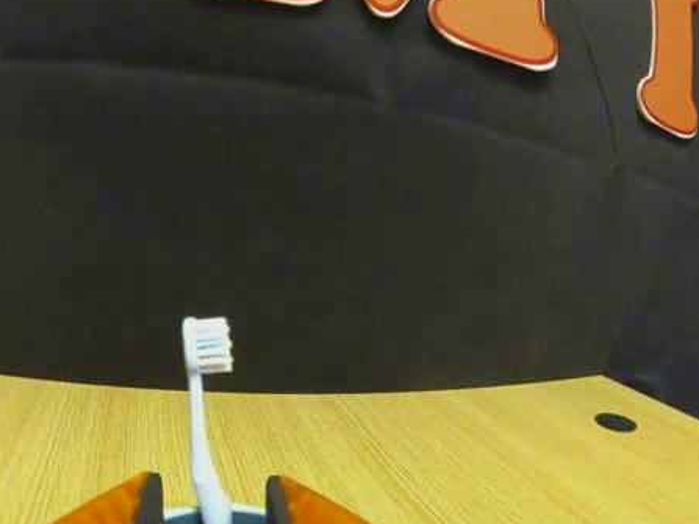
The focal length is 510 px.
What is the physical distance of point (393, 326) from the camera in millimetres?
516

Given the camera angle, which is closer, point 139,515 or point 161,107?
point 139,515

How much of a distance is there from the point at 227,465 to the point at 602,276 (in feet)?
1.783

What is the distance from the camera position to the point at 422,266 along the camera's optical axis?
0.505 m

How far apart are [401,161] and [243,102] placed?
15.7 centimetres

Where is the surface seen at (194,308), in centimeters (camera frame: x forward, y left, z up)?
(44.4, 14.2, -5.0)

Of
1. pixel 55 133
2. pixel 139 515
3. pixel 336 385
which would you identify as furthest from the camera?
pixel 336 385

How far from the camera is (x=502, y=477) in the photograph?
398 mm

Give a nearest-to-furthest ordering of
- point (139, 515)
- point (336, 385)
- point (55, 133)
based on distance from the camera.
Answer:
point (139, 515) < point (55, 133) < point (336, 385)

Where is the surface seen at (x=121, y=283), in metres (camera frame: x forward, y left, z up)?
(0.414, 0.203, -0.023)

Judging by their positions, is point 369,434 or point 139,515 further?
point 369,434

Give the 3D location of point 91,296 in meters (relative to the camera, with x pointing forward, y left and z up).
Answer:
(0.407, 0.231, -0.036)

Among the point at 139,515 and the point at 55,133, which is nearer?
the point at 139,515

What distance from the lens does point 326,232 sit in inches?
17.95

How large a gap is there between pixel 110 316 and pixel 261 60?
11.74 inches

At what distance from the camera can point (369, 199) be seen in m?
0.460

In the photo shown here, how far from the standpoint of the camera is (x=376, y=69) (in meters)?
0.430

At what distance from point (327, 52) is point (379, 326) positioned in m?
0.304

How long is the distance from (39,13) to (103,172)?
0.176 metres

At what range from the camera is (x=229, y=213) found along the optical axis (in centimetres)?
43.0

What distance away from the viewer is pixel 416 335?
0.532 meters

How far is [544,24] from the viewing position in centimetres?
47.6

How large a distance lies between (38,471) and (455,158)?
47.8cm
